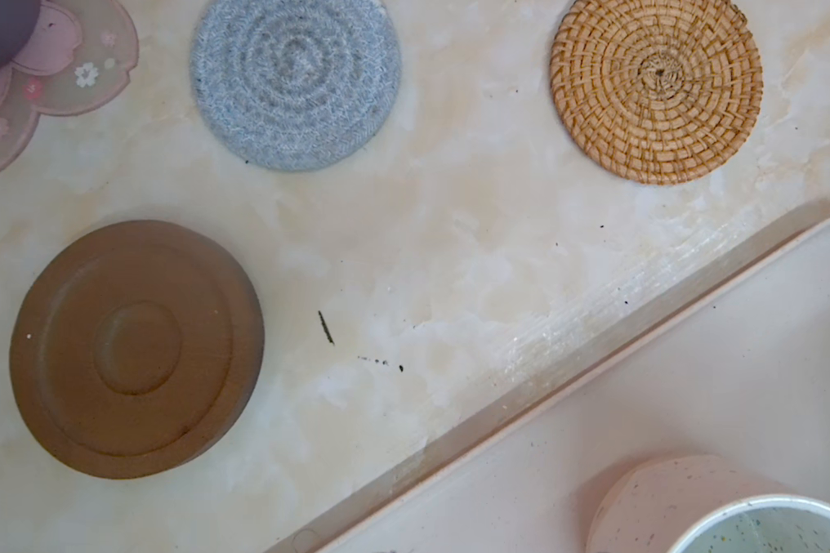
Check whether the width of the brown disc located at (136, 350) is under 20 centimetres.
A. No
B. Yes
B
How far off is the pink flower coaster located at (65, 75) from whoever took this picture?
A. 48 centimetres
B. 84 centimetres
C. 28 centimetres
C
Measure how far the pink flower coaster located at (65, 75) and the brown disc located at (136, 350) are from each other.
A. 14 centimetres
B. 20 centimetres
A
